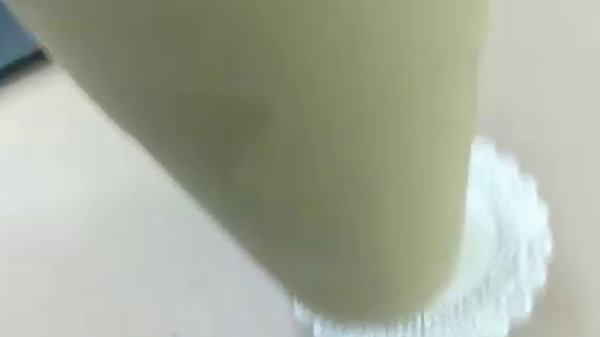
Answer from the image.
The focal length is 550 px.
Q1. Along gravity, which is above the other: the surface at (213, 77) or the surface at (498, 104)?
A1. surface at (213, 77)

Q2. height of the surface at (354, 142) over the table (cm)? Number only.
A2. 10.6

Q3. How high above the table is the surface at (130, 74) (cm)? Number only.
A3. 13.1

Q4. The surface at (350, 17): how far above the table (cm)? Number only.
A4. 13.0

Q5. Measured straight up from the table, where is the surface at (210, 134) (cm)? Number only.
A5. 11.6

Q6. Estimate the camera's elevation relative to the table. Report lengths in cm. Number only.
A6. 17.2

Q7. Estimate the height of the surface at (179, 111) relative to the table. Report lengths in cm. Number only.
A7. 12.2

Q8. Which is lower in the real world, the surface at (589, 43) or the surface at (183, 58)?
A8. surface at (589, 43)

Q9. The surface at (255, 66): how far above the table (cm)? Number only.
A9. 12.8

